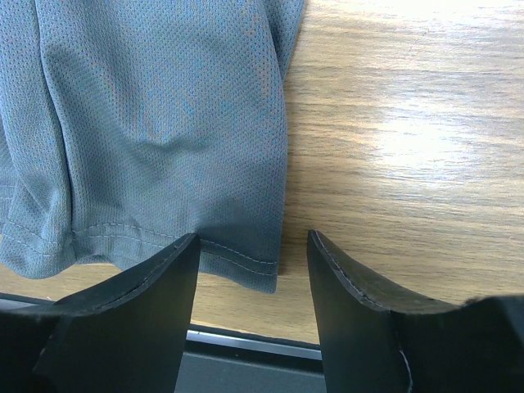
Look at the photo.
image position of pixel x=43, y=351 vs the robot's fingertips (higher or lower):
Lower.
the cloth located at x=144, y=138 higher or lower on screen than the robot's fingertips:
Higher.
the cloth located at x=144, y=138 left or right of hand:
Left.
